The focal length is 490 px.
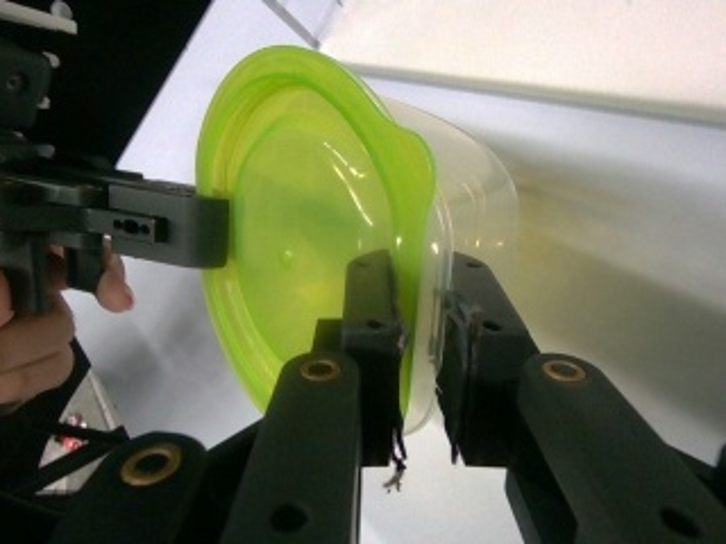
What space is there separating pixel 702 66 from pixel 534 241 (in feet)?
0.239

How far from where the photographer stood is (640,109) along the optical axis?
0.535 ft

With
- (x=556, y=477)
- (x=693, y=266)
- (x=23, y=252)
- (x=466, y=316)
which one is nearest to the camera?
(x=556, y=477)

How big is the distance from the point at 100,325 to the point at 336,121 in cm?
32.5

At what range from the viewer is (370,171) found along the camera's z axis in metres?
0.106

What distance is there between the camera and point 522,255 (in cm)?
18.0

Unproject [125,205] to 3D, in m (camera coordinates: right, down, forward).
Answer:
(-0.078, -0.022, 0.162)

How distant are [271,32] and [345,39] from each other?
0.113m

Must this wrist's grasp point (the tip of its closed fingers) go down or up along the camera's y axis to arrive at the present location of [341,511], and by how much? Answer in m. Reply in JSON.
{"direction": "down", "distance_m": 0.017}

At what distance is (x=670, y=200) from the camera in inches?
6.11

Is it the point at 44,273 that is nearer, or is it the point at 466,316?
the point at 466,316

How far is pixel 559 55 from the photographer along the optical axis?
0.603 ft

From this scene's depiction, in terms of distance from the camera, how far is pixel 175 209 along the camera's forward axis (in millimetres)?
158

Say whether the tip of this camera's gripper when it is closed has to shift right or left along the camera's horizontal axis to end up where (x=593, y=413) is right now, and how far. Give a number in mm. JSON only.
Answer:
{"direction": "right", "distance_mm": 19}

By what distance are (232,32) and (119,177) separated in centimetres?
26.2

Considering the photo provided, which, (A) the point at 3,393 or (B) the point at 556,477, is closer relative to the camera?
(B) the point at 556,477

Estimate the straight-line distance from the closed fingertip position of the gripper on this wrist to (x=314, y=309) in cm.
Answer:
3.5

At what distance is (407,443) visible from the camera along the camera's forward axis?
0.182 m

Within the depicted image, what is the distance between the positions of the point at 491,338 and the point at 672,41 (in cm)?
14.5

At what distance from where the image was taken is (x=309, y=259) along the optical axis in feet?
0.439

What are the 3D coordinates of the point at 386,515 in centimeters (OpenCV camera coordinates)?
(0.9, 8.8, 17.7)

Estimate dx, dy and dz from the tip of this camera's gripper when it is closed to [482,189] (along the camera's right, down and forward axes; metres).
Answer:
(0.029, -0.033, 0.045)

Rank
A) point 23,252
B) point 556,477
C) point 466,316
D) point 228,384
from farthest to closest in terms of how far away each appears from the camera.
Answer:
point 228,384 > point 23,252 > point 466,316 > point 556,477

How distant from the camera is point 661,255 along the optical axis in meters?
0.151

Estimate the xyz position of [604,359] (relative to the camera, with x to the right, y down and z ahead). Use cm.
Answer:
(7.5, 2.7, 15.1)

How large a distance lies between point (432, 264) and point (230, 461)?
0.051 m

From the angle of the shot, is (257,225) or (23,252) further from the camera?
(23,252)
